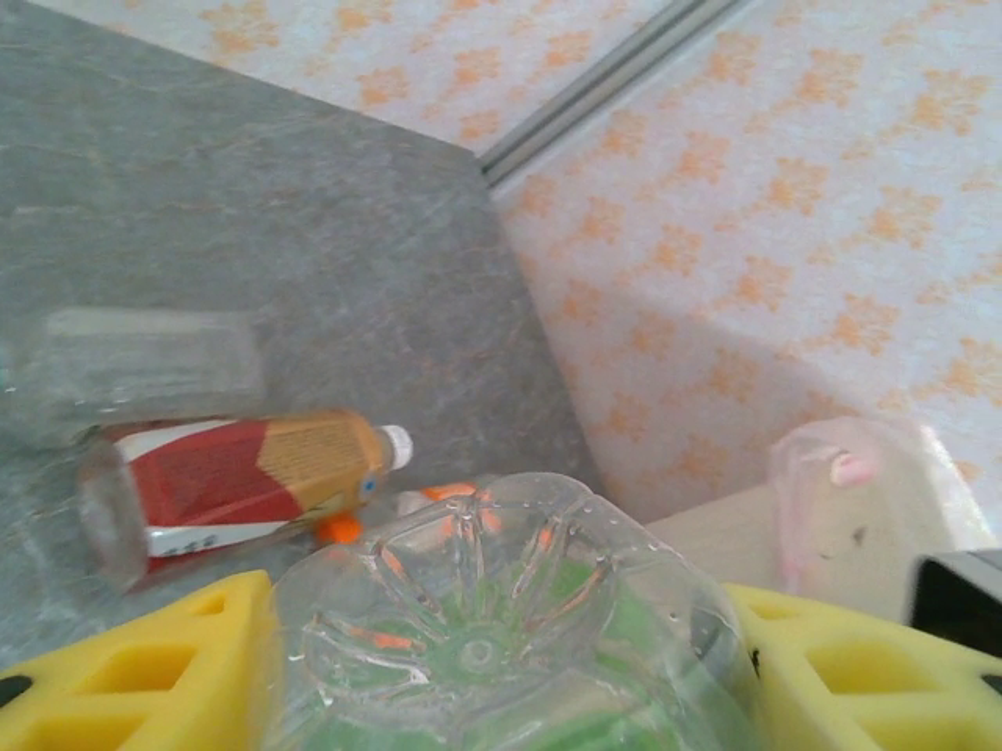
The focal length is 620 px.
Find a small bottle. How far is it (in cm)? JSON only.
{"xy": [82, 368], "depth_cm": 27.3}
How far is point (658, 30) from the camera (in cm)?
60.9
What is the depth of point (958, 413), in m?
0.506
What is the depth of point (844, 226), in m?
0.547
